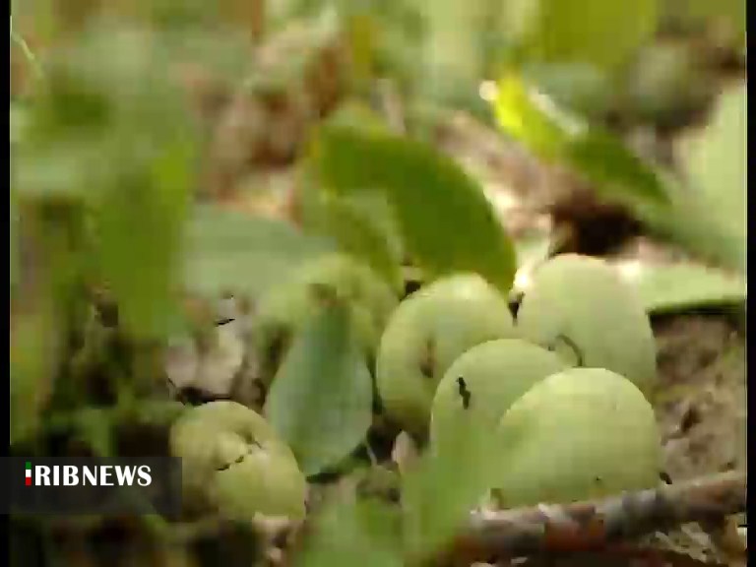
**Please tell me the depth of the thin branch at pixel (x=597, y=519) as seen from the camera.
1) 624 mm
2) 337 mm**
2

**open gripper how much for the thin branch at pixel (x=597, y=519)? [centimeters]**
0.9 cm

